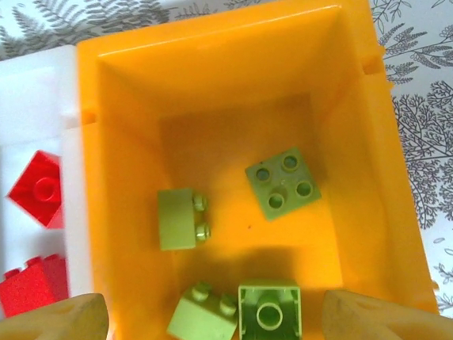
Q1. The orange container at (191, 101) and the white bin at (17, 108): which one is farther from the gripper's fingertips?
a: the orange container
b: the white bin
A1. b: the white bin

Q2. The white bin at (17, 108): which way does the light green lego at (268, 303) have to move to get there, right or left?
a: right
b: left
A2. b: left

Q3. which way does the light green lego at (268, 303) move in the image to get to the white bin at (17, 108), up or down?
a: down
b: up
A3. b: up

